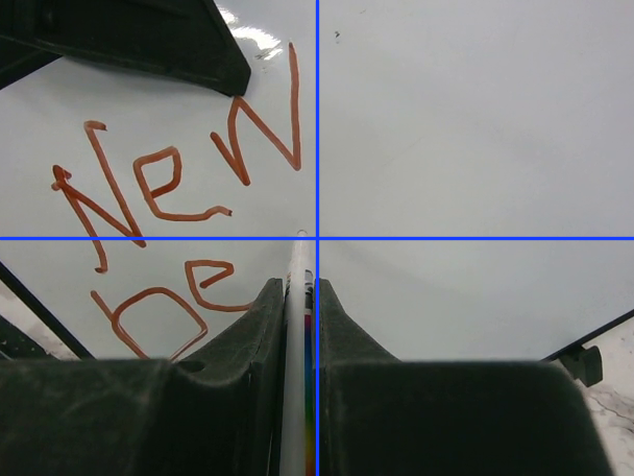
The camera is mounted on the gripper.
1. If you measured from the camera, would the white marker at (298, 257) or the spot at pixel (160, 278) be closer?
It looks like the white marker at (298, 257) is nearer.
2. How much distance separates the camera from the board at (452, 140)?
Somewhere near 209mm.
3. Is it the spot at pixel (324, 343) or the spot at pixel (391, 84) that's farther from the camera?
The spot at pixel (391, 84) is more distant.
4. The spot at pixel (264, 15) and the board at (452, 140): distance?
About 108mm, straight-line.
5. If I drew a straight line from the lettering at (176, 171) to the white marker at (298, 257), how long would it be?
Somewhere around 73mm.
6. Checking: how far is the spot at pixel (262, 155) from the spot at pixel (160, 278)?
80mm
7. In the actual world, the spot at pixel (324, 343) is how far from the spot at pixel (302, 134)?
Roughly 125mm in a straight line.
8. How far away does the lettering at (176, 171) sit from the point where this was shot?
188mm or so.
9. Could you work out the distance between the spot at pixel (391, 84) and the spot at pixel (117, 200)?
I'd say 138mm.
